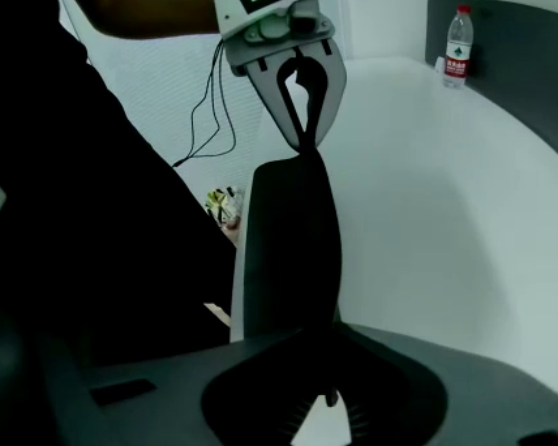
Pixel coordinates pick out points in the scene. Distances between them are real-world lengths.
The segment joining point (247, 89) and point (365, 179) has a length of 34.0 inches.
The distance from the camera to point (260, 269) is 8.1 inches.
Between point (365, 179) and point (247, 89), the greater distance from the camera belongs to point (247, 89).
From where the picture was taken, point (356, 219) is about 8.2 inches away.
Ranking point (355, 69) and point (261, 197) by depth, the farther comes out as point (355, 69).
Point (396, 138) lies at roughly 10.7 inches from the camera.
